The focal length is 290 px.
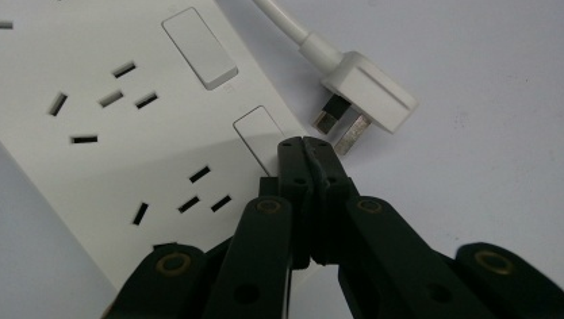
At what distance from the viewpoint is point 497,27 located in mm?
179

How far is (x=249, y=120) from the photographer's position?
10.9 centimetres

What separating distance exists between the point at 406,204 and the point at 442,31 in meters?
0.103

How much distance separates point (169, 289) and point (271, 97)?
78 millimetres

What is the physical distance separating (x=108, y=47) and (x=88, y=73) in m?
0.011

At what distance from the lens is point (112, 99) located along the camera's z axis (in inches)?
3.89

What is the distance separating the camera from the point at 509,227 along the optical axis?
0.166 meters

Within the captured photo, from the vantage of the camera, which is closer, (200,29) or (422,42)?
(200,29)

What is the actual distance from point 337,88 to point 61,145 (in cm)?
9.8

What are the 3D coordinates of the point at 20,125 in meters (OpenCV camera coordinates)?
(-0.082, -0.011, 0.091)

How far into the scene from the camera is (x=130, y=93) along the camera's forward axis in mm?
100

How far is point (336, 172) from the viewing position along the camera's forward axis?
3.22 inches

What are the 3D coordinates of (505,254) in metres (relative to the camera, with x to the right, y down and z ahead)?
(0.046, 0.020, 0.060)

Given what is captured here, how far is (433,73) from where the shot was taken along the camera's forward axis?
0.163m

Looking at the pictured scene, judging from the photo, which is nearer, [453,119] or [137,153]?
[137,153]

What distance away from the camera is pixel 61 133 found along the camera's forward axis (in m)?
0.094

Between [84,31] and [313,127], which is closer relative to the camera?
[84,31]

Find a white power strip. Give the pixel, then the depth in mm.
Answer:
[96, 153], 96 mm
